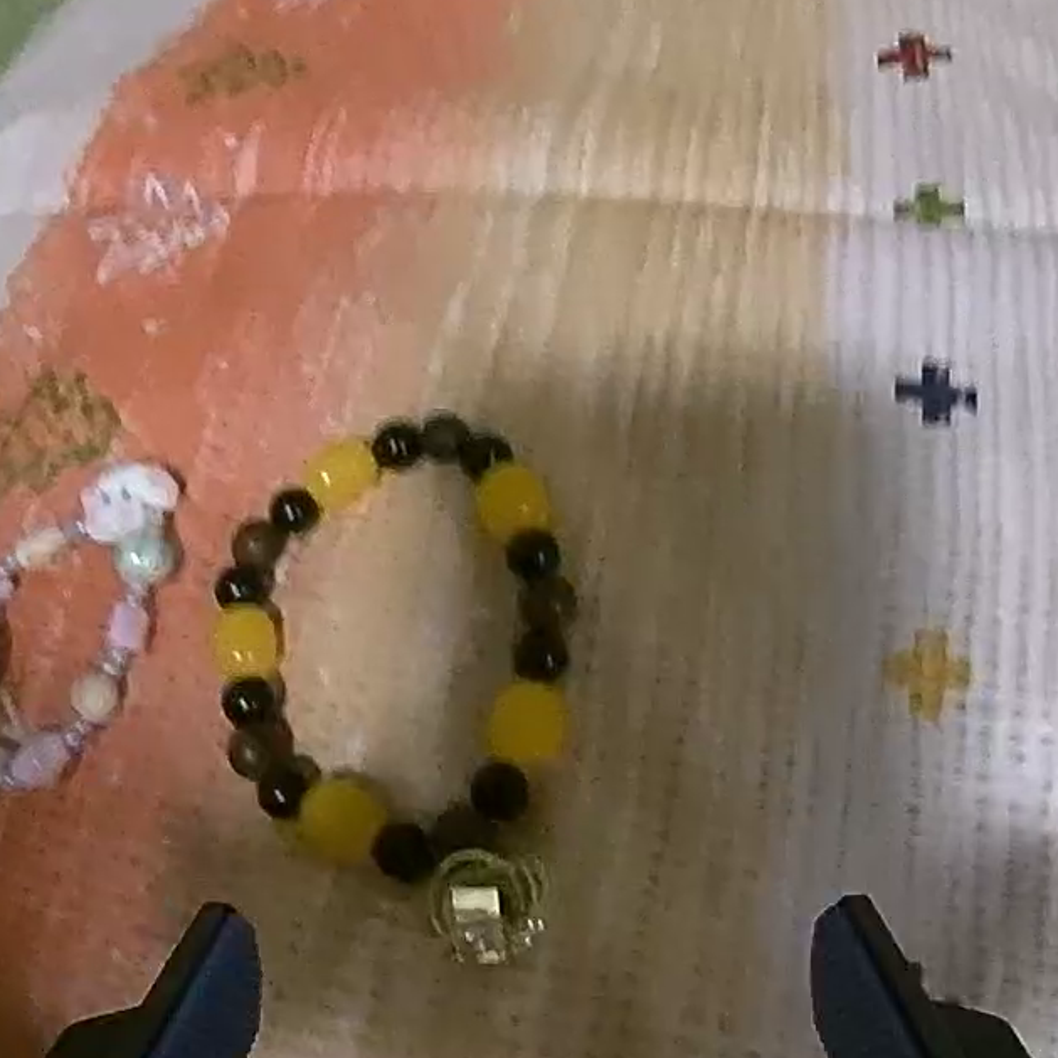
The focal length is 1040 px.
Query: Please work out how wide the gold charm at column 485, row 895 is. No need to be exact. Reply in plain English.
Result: The real-world width of the gold charm at column 485, row 895 is close to 2 centimetres.
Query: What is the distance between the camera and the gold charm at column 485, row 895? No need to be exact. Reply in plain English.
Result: The camera is separated from the gold charm at column 485, row 895 by 16 centimetres.
